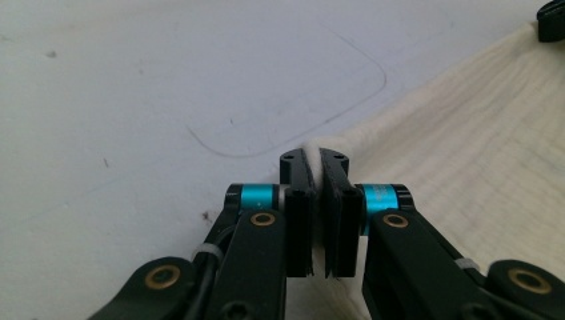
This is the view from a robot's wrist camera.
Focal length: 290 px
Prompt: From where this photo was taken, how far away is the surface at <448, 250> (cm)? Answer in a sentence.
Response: The camera sees the surface at <448, 250> at a depth of 6.5cm.

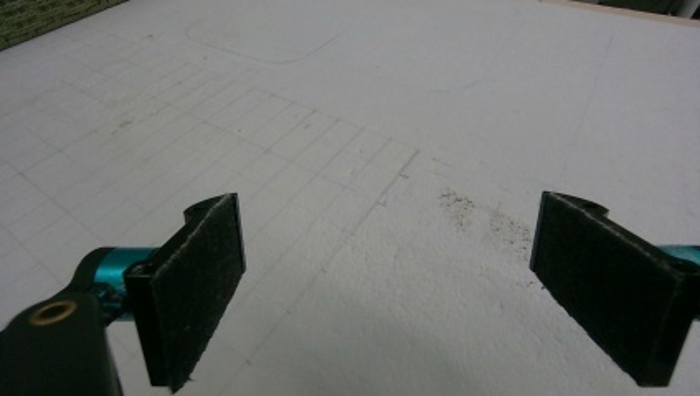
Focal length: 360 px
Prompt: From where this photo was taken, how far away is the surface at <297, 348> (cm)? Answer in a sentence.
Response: The camera sees the surface at <297, 348> at a depth of 13.9cm.

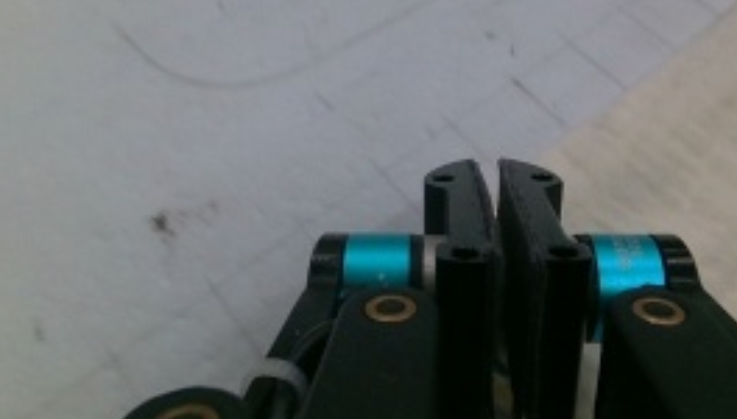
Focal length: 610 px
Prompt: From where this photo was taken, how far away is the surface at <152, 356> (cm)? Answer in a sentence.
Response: The camera sees the surface at <152, 356> at a depth of 11.1cm.

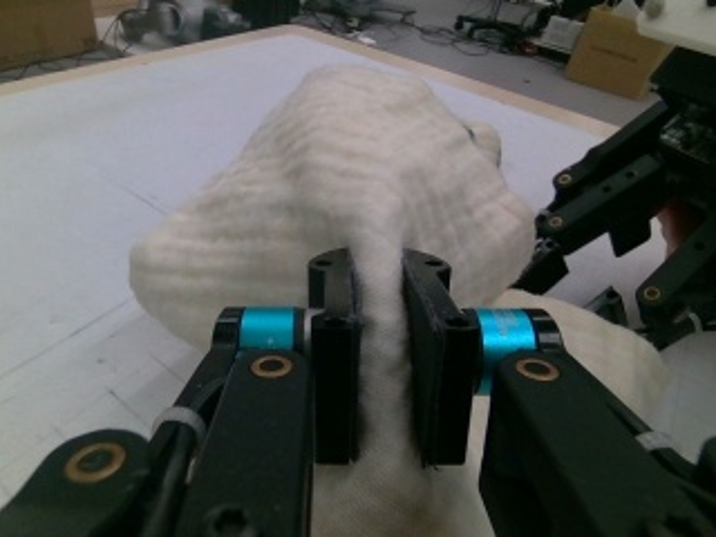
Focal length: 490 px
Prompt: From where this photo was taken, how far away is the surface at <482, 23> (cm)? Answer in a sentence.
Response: The camera sees the surface at <482, 23> at a depth of 333.4cm.

